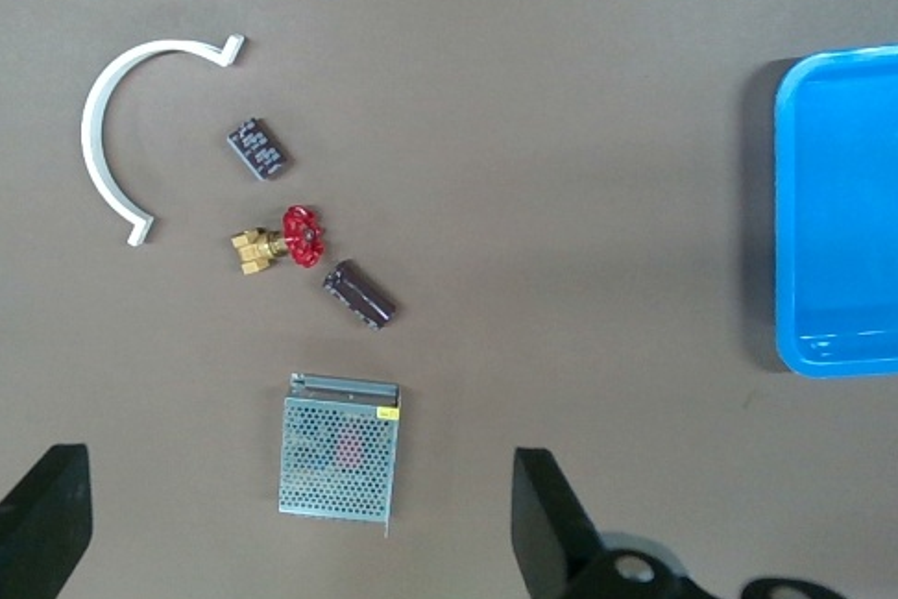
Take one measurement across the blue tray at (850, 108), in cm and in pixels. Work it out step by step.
Real span ~ 26.0 cm
Opposite edges: (853, 50), (853, 374)
Apparent span = 374 - 50 = 324 px
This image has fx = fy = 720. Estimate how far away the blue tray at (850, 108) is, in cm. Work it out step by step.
Depth = focal length * real span / apparent span = 720 * 26.0 / 324 = 57.8 cm
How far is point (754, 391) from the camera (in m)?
0.622
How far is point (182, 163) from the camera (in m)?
0.625
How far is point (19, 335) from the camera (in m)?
0.663
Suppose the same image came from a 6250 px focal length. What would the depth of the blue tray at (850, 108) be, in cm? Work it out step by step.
Depth = focal length * real span / apparent span = 6250 * 26.0 / 324 = 501.5 cm
